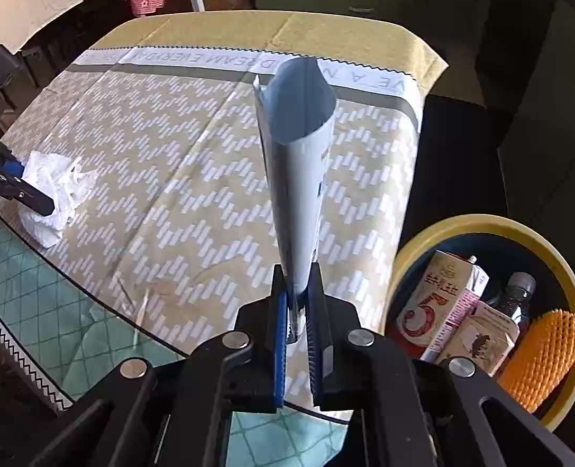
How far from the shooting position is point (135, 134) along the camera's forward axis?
0.315 meters

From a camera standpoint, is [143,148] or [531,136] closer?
[143,148]

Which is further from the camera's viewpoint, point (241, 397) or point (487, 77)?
point (487, 77)

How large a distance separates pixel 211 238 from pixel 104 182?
14.1cm

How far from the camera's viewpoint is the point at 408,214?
3.237 ft

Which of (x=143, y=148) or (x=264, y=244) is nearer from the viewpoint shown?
(x=264, y=244)

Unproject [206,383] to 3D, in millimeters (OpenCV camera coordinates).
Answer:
(-17, 32, 62)

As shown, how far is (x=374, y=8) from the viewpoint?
1.442m

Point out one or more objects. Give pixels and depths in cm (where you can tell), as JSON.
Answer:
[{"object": "empty white-and-blue tube", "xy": [299, 166]}, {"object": "yellow-rimmed trash bin", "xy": [415, 241], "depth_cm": 27.0}]

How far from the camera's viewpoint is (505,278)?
29.5cm

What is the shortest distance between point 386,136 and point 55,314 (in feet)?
1.089

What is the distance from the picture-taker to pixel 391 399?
56 mm

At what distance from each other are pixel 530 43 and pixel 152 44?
107.2 centimetres

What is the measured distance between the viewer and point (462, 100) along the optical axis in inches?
50.17

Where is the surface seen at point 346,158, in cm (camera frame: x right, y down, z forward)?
(5.0, -6.3, 26.9)

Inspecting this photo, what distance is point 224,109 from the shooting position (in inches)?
12.48

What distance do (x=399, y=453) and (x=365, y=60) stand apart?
0.392m

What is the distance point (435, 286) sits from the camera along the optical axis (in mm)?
278
